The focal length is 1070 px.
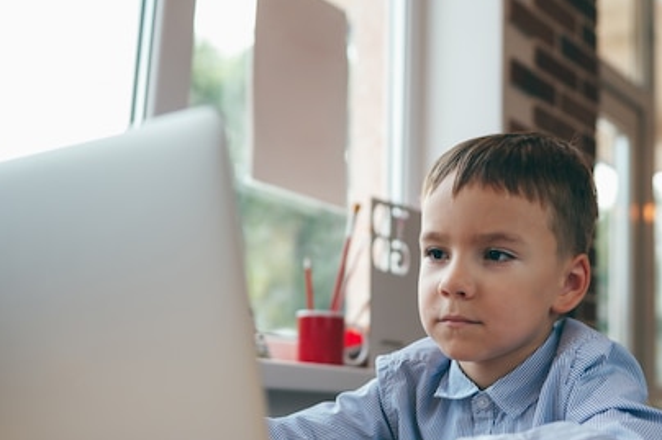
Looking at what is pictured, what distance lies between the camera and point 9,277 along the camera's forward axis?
0.72 m

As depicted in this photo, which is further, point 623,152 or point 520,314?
point 623,152

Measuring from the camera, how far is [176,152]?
1.92 ft

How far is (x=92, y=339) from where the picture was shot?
2.18ft

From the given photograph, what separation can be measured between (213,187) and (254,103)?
1494 mm

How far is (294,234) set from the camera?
2.20m

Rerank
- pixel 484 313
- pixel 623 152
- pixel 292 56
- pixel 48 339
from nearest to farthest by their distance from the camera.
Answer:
pixel 48 339, pixel 484 313, pixel 292 56, pixel 623 152

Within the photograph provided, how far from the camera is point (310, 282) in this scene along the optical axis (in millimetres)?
1989

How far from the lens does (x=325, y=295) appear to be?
229 centimetres

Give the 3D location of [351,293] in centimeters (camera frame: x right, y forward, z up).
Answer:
(5, 237, -16)

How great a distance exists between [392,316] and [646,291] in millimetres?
2219

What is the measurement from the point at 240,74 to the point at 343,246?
0.43 metres

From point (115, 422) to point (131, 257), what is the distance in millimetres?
108

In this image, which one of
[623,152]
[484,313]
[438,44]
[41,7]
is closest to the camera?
[484,313]

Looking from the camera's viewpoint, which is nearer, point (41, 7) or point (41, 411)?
point (41, 411)

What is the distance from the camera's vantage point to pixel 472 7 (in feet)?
8.45

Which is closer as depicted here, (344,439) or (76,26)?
(344,439)

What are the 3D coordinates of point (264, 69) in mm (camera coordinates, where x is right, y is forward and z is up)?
(-128, 2086, 292)

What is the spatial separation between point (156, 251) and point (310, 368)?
1236 mm

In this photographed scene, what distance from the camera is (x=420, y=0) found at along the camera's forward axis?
8.74 feet

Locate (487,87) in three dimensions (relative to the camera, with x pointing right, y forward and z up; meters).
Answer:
(0.37, 2.52, 0.31)

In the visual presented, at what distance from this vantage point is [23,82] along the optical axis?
1.66 metres

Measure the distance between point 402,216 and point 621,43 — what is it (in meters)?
2.38
